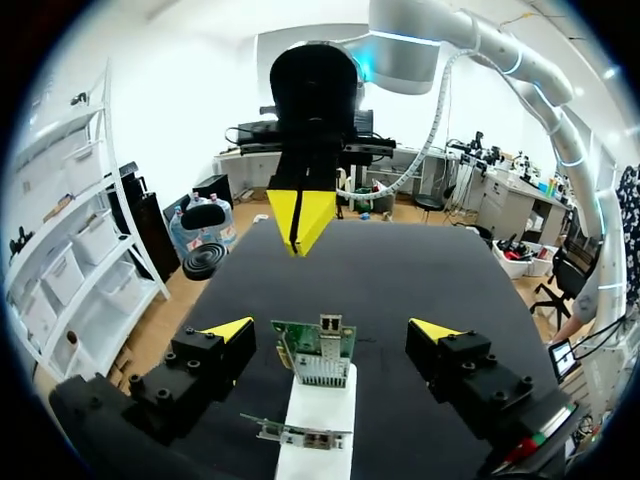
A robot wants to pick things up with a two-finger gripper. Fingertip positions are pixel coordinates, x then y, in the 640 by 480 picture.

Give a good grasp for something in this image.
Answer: [[263, 337], [368, 345]]

